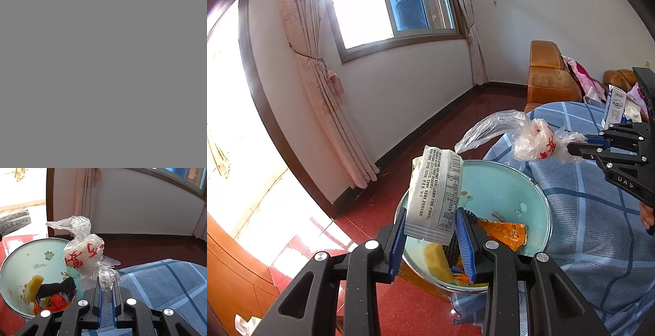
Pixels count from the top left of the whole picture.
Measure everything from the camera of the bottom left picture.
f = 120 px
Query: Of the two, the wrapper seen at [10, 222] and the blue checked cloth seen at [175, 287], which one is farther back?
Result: blue checked cloth
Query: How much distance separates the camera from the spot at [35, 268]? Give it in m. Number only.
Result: 0.33
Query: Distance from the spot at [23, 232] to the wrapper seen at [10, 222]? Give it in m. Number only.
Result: 1.60
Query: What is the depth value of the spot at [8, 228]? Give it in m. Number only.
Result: 0.15
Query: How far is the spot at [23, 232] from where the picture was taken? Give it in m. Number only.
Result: 1.41
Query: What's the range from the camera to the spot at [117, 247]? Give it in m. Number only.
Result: 1.42
